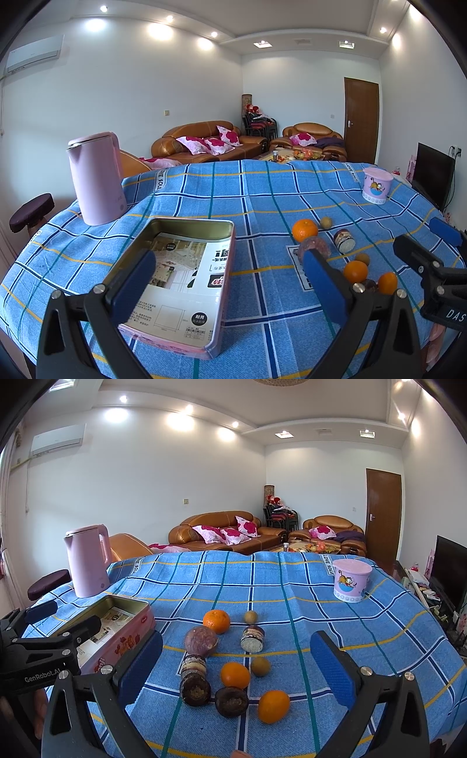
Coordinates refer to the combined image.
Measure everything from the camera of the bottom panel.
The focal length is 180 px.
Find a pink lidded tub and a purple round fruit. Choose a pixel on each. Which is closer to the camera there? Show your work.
Pink lidded tub: at (351, 580), depth ~ 34.0 cm
Purple round fruit: at (201, 640), depth ~ 23.0 cm
Depths: 23.0 < 34.0
Closer to the camera: purple round fruit
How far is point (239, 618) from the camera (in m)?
0.337
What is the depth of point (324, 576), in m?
0.455
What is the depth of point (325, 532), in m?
2.965
